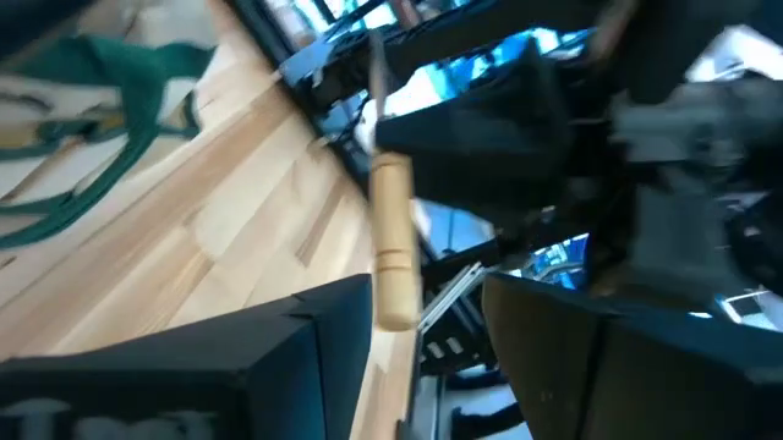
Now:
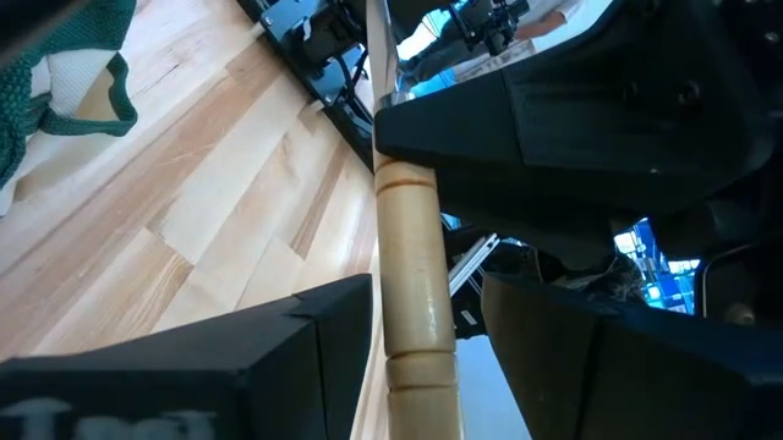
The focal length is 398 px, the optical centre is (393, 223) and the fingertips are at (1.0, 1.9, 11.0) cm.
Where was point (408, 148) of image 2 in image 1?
[394, 142]
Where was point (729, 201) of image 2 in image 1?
[586, 177]
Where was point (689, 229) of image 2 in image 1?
[562, 198]
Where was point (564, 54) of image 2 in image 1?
[481, 93]
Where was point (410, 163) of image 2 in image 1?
[395, 151]
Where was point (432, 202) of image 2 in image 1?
[409, 178]
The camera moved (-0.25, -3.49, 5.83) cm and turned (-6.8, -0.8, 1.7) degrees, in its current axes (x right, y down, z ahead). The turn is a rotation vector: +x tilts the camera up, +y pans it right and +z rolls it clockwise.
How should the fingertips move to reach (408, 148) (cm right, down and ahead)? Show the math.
In image 1: (394, 142)
Lens distortion: small
Without the rotation = (394, 142) rotated by (6.8, 0.8, -1.7) degrees = (396, 91)
Parallax in y = 91 − 148 = -57 px
Pixels from centre = 91 − 223 = -132 px
Depth = (focal length × move down − pixels from centre × move ahead) / parallax = (398 × (-3.49) − (-132) × 5.83) / (-57) = (-1389.02 − (-769.56)) / (-57) = -619.46 / (-57) = 10.9 cm
Right of the camera = (x − centre x) × depth / focal length = (408 − 393) × 10.9 / 398 = 0.4 cm
Down from the camera = (y − centre y) × depth / focal length = (148 − 223) × 10.9 / 398 = -2.1 cm
From the fingertips = (right, down, depth) − fingertips = (0.4, -2.1, 10.9) − (1.0, 1.9, 11.0) = (-0.6, -4.0, -0.1) cm
Is that point where the fingertips would close? no
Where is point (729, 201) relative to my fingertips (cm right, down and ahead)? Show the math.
In image 1: (586, 177)
Lens distortion: small
Without the rotation = (586, 177) rotated by (6.8, 0.8, -1.7) degrees = (595, 122)
Parallax in x = 595 − 729 = -134 px
Pixels from centre = 595 − 393 = 202 px
Depth = (focal length × move right − pixels from centre × move ahead) / parallax = (398 × (-0.25) − 202 × 5.83) / (-134) = (-99.5 − 1177.66) / (-134) = -1277.16 / (-134) = 9.5 cm
Right of the camera ≈ 8.2 cm
Down from the camera ≈ -0.6 cm
From the fingertips = (right, down, depth) − fingertips = (8.2, -0.6, 9.5) − (1.0, 1.9, 11.0) = (7.2, -2.5, -1.5) cm
Is that point where the fingertips would close? no
